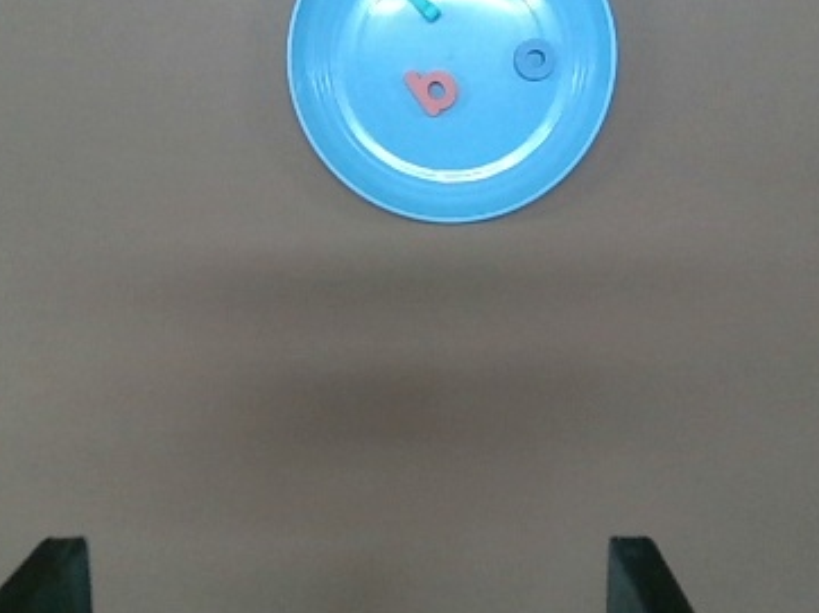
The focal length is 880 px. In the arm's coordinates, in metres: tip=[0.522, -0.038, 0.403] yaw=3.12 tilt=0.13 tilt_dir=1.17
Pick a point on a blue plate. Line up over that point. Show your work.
Blue plate: pixel (458, 184)
Going straight down, the gripper lands at: (420, 195)
Error right in the picture: about 0.024 m
Error up in the picture: about 0.006 m
Picture right, in the arm's axes = (cos(yaw), sin(yaw)) = (cos(3.12), sin(3.12)) = (-1.000, 0.022)
Picture up, in the arm's axes = (-sin(yaw), cos(yaw)) = (-0.022, -1.000)
Move = error right * picture right + error up * picture up = 0.024 * (-1.000, 0.022) + 0.006 * (-0.022, -1.000) = (-0.024, -0.005) m
Target = tip + move = (0.522, -0.038) + (-0.024, -0.005) = (0.498, -0.043) m
Length of the move = sqrt((-0.024)^2 + (-0.005)^2) = 0.025 m
Lined up to begin with (within 0.02 m)? 0.025 >= 0.02, so no
